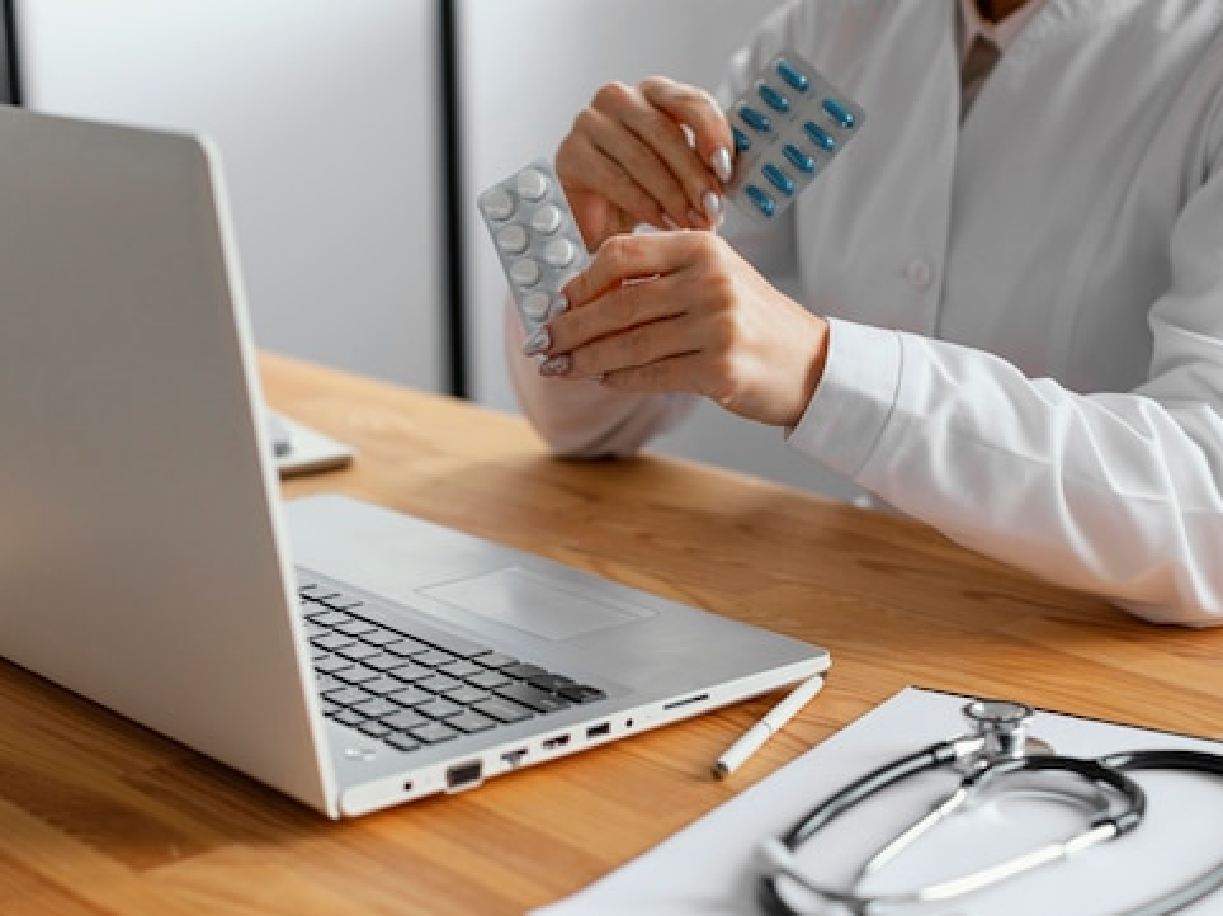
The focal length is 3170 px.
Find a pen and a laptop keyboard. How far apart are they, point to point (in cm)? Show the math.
Pen: pixel (767, 726), depth ≈ 157.8 cm
Laptop keyboard: pixel (419, 673), depth ≈ 160.9 cm
Offset in the image plane ≈ 17.6 cm
Depth offset = 160.9 − 157.8 = 3.1 cm
Total distance = √(offset in the image plane² + depth offset²) = √(17.6² + 3.1²) = 17.9 cm
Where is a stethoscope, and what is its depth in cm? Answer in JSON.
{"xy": [978, 782], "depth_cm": 146.5}
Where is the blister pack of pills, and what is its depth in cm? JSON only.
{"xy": [534, 239], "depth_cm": 175.5}
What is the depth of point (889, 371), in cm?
173.2
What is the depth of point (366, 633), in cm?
167.6
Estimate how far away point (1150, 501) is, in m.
1.743
